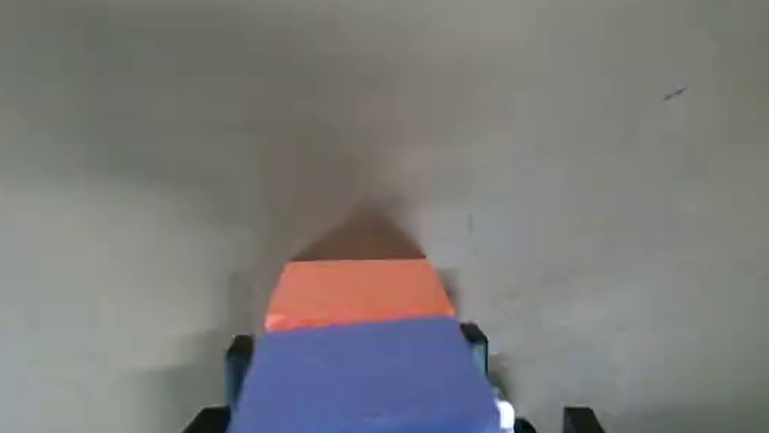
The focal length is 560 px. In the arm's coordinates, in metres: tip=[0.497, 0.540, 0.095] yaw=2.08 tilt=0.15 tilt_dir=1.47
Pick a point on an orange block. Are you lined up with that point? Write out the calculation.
Orange block: at (358, 295)
Where the gripper would land: (402, 411)
Offset right in the image: about -0.012 m
Offset up in the image: about 0.022 m
Image right, in the arm's axes = (cos(yaw), sin(yaw)) = (cos(2.08), sin(2.08)) = (-0.487, 0.873)
Image up, in the arm's axes = (-sin(yaw), cos(yaw)) = (-0.873, -0.487)
Move = offset right * image right + offset up * image up = -0.012 * (-0.487, 0.873) + 0.022 * (-0.873, -0.487) = (-0.013, -0.021) m
Goal = tip + move = (0.497, 0.540) + (-0.013, -0.021) = (0.484, 0.519) m
Distance to move = sqrt((-0.013)^2 + (-0.021)^2) = 0.025 m
Lined up (within 0.02 m)? 0.025 >= 0.02, so no
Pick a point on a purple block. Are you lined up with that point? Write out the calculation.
Purple block: at (361, 429)
Where the gripper would land: (402, 411)
Offset right in the image: about -0.011 m
Offset up in the image: about 0.020 m (as if seen from straight overhead; perspective puts the point's pixel below the landing spot)
Image right, in the arm's axes = (cos(yaw), sin(yaw)) = (cos(2.08), sin(2.08)) = (-0.487, 0.873)
Image up, in the arm's axes = (-sin(yaw), cos(yaw)) = (-0.873, -0.487)
Move = offset right * image right + offset up * image up = -0.011 * (-0.487, 0.873) + 0.020 * (-0.873, -0.487) = (-0.012, -0.019) m
Goal = tip + move = (0.497, 0.540) + (-0.012, -0.019) = (0.485, 0.521) m
Distance to move = sqrt((-0.012)^2 + (-0.019)^2) = 0.022 m
Lined up (within 0.02 m)? 0.022 >= 0.02, so no
